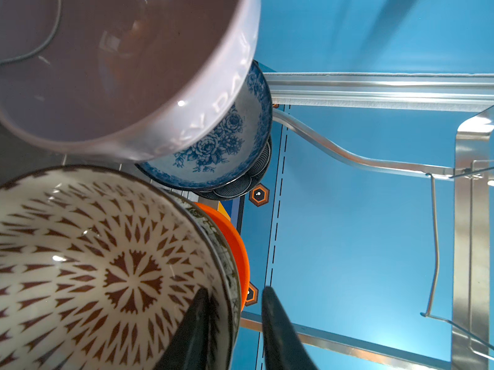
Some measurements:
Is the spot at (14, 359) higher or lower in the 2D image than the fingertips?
Lower.

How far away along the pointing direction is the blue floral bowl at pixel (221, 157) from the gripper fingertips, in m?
0.121 m.

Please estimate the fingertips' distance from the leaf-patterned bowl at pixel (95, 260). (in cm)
8.4 cm.

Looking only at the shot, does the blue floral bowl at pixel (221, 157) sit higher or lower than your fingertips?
Higher.

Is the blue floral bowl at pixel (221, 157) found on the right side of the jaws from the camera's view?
No.

